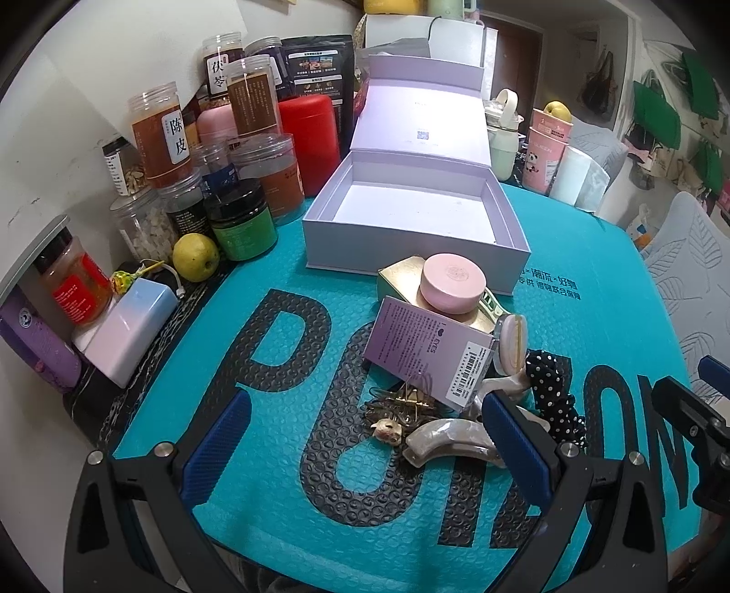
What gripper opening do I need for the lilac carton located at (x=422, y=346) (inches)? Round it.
2in
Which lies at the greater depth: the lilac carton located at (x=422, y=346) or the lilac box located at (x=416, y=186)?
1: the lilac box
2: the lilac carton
1
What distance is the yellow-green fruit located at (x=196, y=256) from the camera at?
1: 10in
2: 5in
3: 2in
1
